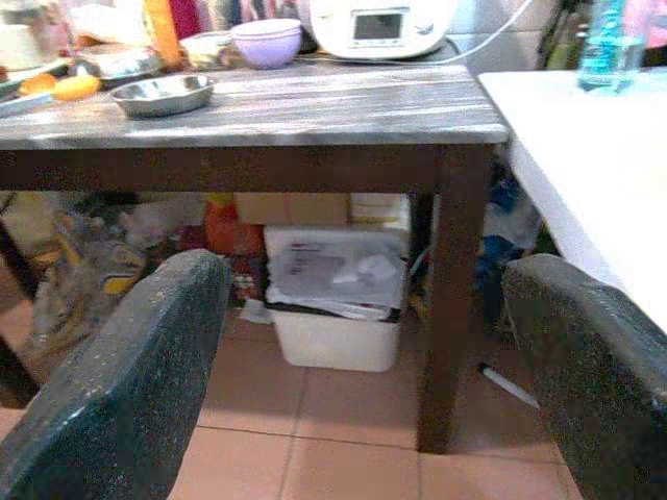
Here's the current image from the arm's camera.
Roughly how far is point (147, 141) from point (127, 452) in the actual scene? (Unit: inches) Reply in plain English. Estimated: 21.3 inches.
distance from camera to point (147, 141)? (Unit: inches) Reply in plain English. 21.1 inches, roughly.
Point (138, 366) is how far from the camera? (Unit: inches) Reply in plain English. It's about 2.4 inches away.
